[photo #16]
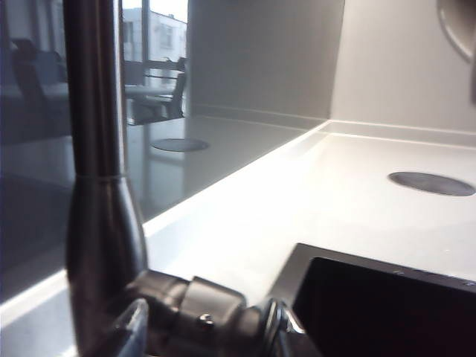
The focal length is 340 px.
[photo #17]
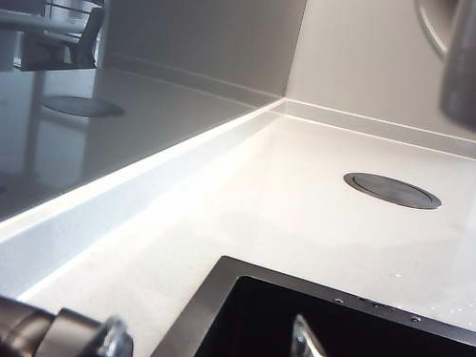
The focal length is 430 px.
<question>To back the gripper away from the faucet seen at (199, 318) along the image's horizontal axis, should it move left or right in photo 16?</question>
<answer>right</answer>
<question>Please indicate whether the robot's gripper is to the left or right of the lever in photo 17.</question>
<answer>right</answer>
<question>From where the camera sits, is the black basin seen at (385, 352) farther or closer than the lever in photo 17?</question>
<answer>farther</answer>
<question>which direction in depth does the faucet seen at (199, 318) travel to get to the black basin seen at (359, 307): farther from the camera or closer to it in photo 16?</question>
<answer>farther</answer>
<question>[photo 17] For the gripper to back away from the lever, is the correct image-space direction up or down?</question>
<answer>up</answer>
